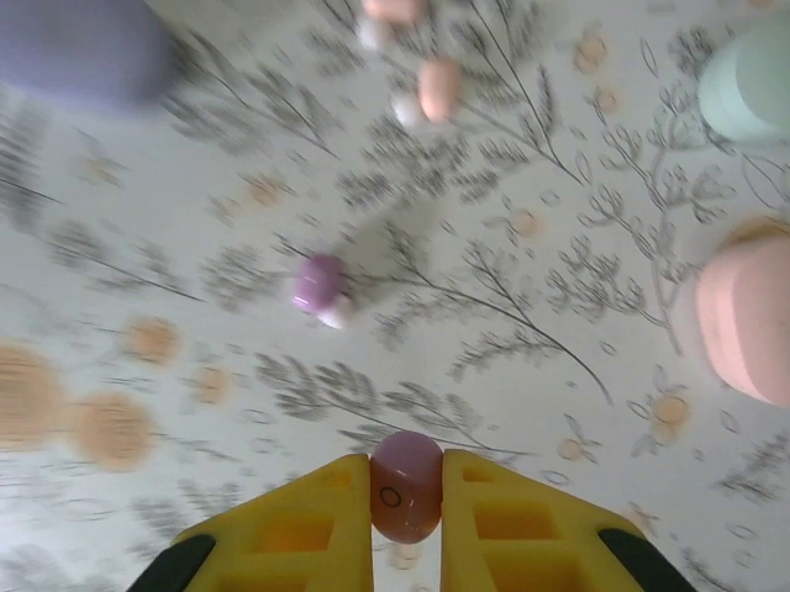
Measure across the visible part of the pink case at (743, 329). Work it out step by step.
True span ≈ 5.3 cm
Endpoints: (743, 243), (743, 391)
Span in pixels = 391 - 243 = 148 px
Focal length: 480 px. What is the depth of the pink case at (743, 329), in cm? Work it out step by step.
Distance from the camera = focal length · true span / span in pixels = 480 · 5.3 / 148 = 17.2 cm
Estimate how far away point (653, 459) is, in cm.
18.8
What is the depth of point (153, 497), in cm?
18.2
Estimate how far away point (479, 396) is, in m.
0.18
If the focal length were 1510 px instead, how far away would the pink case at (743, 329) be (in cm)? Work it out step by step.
Distance from the camera = focal length · true span / span in pixels = 1510 · 5.3 / 148 = 54.1 cm
